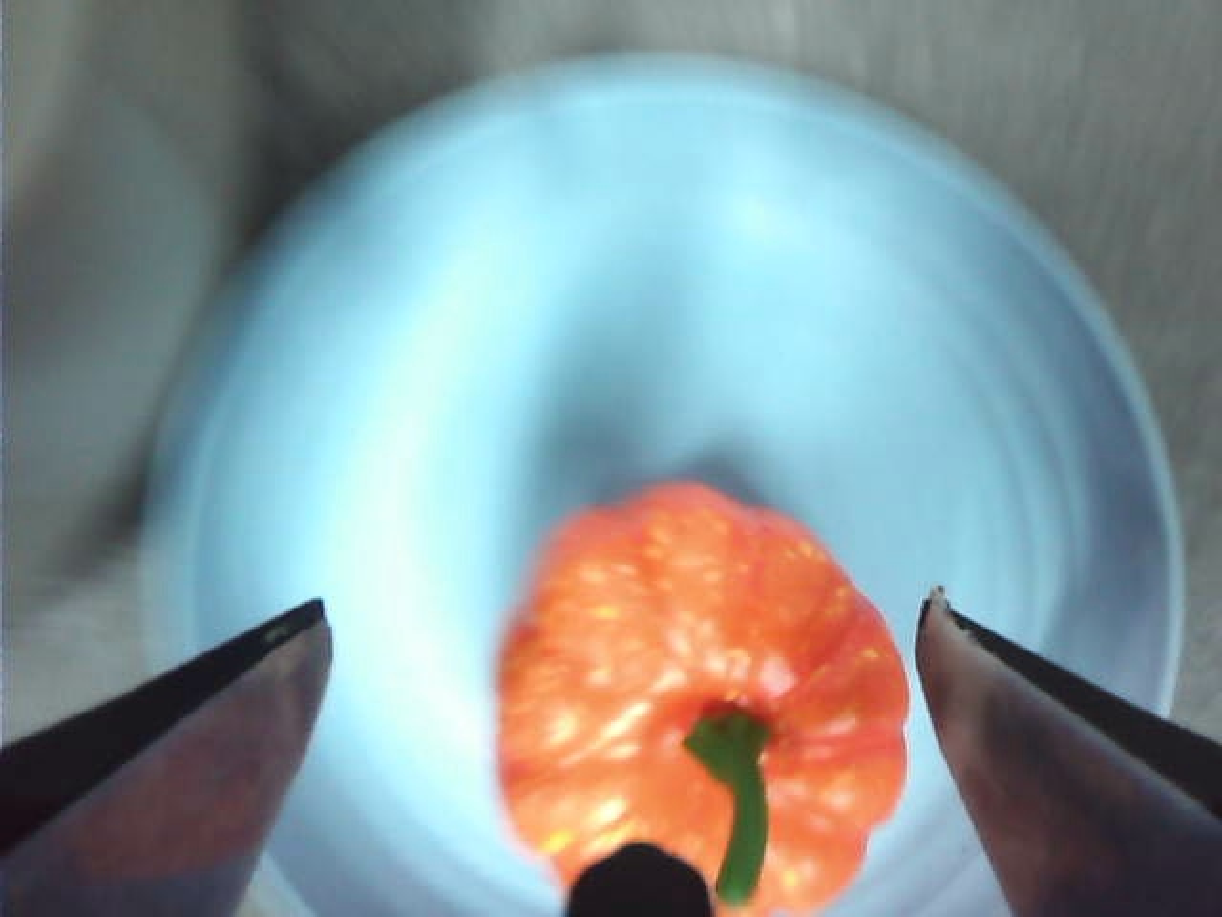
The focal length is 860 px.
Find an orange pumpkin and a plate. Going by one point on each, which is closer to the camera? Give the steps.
Orange pumpkin: at (701, 679), depth ~ 13.9 cm
Plate: at (596, 277), depth ~ 19.7 cm
Compare the depths: 13.9 < 19.7
Answer: orange pumpkin
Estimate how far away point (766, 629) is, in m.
0.141
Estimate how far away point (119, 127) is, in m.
0.124
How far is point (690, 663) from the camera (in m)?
0.139
